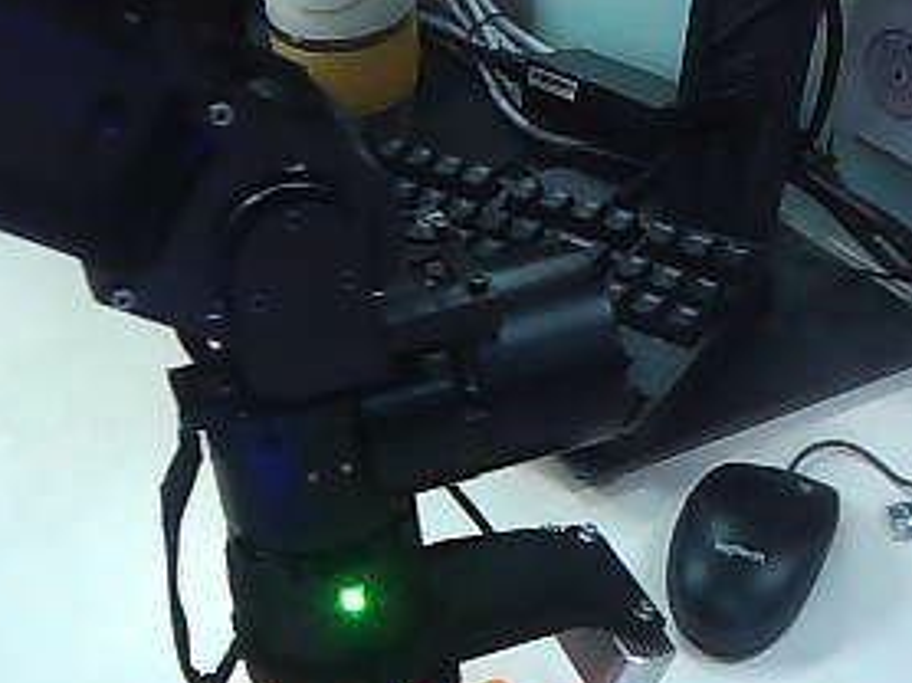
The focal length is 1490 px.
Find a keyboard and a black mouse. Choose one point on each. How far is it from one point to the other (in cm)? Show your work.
Keyboard: at (684, 287), depth ≈ 69.9 cm
Black mouse: at (756, 527), depth ≈ 60.7 cm
Offset across the image ≈ 10.9 cm
Depth offset = 69.9 - 60.7 = 9.2 cm
Distance = √(offset across the image² + depth offset²) = √(10.9² + 9.2²) = 14.3 cm
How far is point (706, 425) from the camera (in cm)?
69.3
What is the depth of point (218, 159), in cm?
33.7
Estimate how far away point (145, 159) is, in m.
0.332
